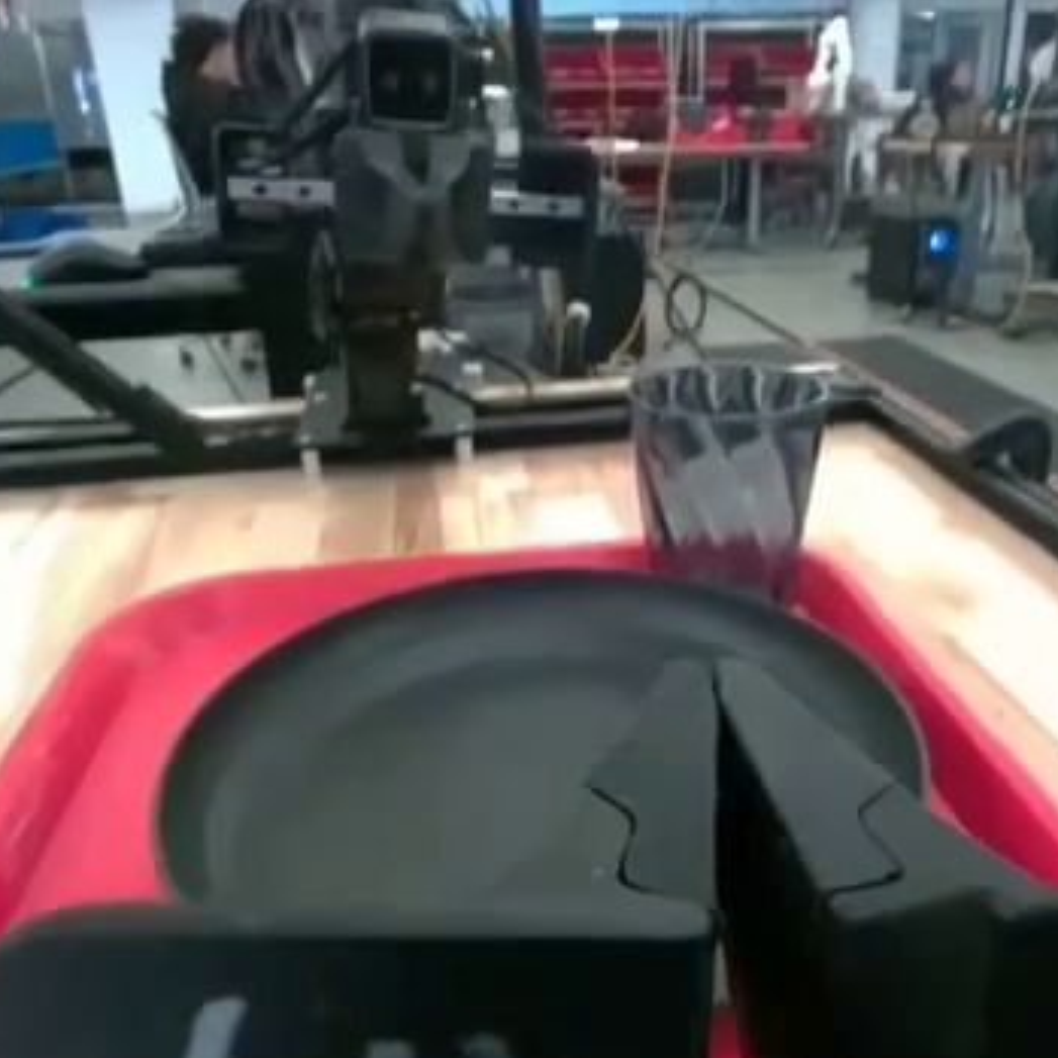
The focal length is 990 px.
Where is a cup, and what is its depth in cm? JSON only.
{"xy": [735, 431], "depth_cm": 41.9}
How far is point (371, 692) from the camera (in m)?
0.39
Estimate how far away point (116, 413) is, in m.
0.67
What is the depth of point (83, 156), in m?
4.17
